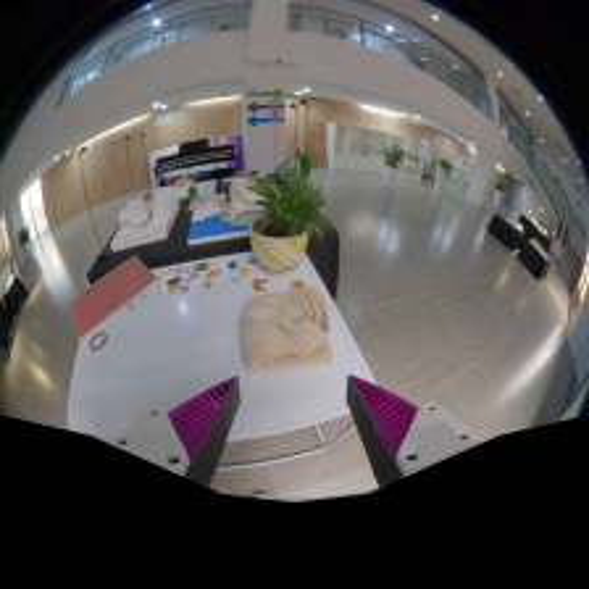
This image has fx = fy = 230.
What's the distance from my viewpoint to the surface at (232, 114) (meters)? The surface at (232, 114) sits about 3.907 m away.
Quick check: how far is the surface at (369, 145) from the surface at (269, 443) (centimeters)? It's about 660.2 cm.
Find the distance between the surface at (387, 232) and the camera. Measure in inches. Depth: 111.4 in.
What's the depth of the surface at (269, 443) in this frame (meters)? Maybe 1.038 m.
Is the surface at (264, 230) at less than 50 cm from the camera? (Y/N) N
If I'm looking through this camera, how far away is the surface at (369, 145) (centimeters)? Close to 504.0 cm.
